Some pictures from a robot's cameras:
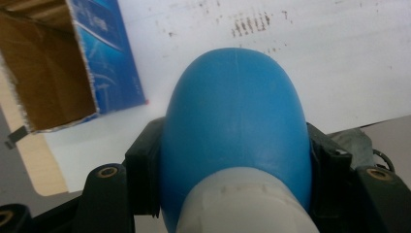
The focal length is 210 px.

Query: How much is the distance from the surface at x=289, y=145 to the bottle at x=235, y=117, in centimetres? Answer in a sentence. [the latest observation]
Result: The vector from the surface at x=289, y=145 to the bottle at x=235, y=117 has a length of 2.2 centimeters.
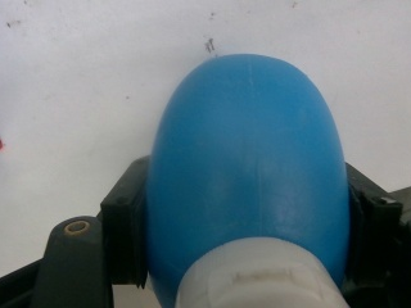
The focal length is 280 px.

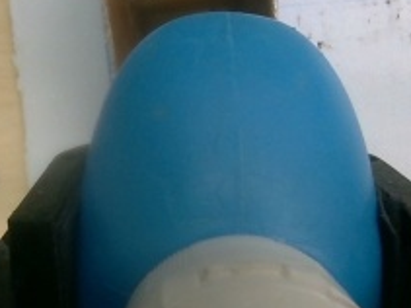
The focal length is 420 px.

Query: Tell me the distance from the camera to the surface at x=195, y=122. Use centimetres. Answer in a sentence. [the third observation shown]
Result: Measured from the camera, the surface at x=195, y=122 is 7.5 centimeters away.
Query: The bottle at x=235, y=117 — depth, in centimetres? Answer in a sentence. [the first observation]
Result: From the lens, the bottle at x=235, y=117 is about 7.3 centimeters away.
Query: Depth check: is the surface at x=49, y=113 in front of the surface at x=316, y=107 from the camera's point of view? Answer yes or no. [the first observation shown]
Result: Yes.
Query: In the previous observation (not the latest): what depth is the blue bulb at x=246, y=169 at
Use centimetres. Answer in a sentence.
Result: Measured from the camera, the blue bulb at x=246, y=169 is 7.1 centimeters away.
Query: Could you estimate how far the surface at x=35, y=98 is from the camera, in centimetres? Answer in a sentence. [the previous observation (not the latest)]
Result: The distance from the camera to the surface at x=35, y=98 is 21.6 centimeters.
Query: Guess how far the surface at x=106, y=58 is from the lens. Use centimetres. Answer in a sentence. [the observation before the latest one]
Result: The surface at x=106, y=58 is at a depth of 20.6 centimeters.
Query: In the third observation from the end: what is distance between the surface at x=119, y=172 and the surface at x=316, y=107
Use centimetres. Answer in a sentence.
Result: The surface at x=119, y=172 and the surface at x=316, y=107 are 41.9 centimeters apart.
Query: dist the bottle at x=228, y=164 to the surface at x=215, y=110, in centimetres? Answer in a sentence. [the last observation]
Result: The distance separating the bottle at x=228, y=164 and the surface at x=215, y=110 is roughly 1.0 centimeters.
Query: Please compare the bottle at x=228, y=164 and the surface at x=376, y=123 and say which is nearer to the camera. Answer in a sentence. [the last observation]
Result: Looking at the bottle at x=228, y=164 and the surface at x=376, y=123, what sits nearer the lens is the bottle at x=228, y=164.
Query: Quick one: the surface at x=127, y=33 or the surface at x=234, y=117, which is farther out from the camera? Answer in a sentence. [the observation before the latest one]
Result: Of the surface at x=234, y=117 and the surface at x=127, y=33, the one sitting further away is the surface at x=127, y=33.
